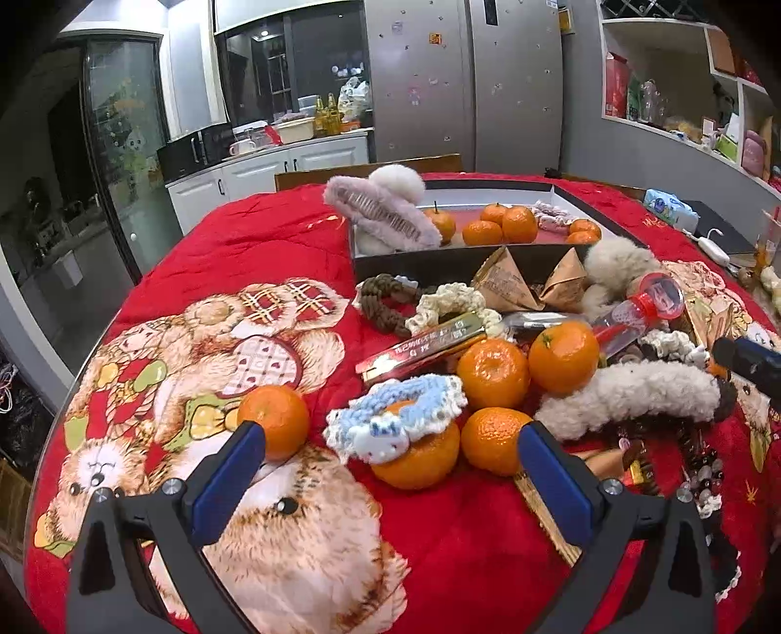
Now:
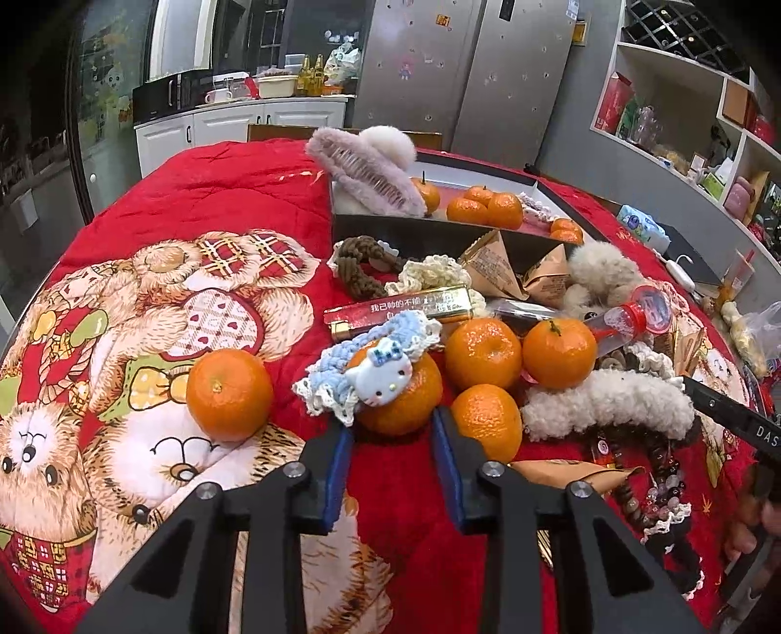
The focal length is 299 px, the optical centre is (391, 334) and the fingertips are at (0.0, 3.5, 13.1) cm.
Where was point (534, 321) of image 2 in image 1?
[540, 331]
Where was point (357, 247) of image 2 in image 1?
[376, 286]
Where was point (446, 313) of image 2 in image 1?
[461, 339]
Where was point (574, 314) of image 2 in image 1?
[592, 316]
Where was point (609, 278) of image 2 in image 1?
[624, 272]
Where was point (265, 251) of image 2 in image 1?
[300, 298]
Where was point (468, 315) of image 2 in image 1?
[482, 336]
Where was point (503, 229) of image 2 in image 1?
[512, 246]
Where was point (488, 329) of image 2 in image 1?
[489, 351]
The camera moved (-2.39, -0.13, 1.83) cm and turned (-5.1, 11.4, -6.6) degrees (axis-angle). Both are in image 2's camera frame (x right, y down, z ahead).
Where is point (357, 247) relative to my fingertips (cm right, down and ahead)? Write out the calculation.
In image 1: (376, 286)
Lens distortion: small
Corrected for the turn = (376, 286) rotated by (5.1, -11.4, 6.6) degrees = (322, 251)
Parallax in x = 322 − 357 = -35 px
Pixels from centre = 322 − 391 = -69 px
Depth = (focal length × move right − pixels from centre × move ahead) / parallax = (299 × (-2.39) − (-69) × 1.83) / (-35) = (-714.61 − (-126.27)) / (-35) = -588.34 / (-35) = 16.8 cm
Right of the camera = (x − centre x) × depth / focal length = (357 − 391) × 16.8 / 299 = -1.9 cm
Down from the camera = (y − centre y) × depth / focal length = (247 − 334) × 16.8 / 299 = -4.9 cm
From the fingertips = (right, down, depth) − fingertips = (-1.9, -4.9, 16.8) − (0.0, 3.5, 13.1) = (-1.9, -8.4, 3.7) cm
Is that point where the fingertips would close? no
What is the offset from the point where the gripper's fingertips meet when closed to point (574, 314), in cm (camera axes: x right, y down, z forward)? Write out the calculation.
In image 1: (592, 316)
Lens distortion: too large to triangulate
Estimated depth ≈ 19.6 cm
Right of the camera ≈ 13.9 cm
Down from the camera ≈ -1.5 cm
From the fingertips = (right, down, depth) − fingertips = (13.9, -1.5, 19.6) − (0.0, 3.5, 13.1) = (13.9, -5.0, 6.5) cm
Is that point where the fingertips would close? no
